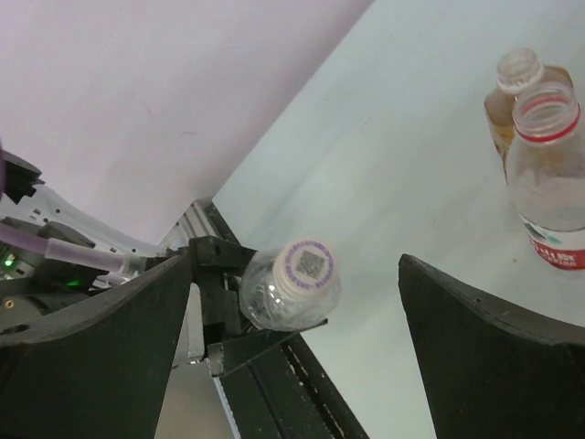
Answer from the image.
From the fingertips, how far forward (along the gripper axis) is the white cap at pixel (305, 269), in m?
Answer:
0.018 meters
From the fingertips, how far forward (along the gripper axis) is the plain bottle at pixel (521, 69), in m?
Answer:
0.177 meters
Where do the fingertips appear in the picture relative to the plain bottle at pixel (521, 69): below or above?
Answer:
below
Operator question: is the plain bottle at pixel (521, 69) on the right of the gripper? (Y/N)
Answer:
Y
